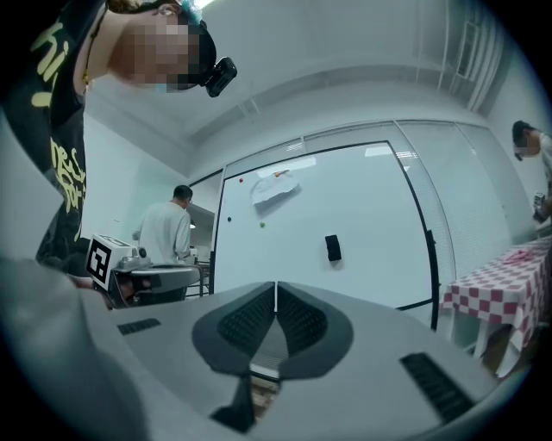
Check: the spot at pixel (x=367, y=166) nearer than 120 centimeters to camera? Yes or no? Yes
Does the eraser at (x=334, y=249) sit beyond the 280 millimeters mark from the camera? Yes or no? Yes
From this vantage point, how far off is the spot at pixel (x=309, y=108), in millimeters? Roughly 1605 millimeters
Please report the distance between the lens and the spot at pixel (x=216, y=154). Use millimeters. Roughly 1988 millimeters
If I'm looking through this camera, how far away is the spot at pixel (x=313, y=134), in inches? Roughly 54.0 inches
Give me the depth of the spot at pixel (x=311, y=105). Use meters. Roughly 1.612 meters
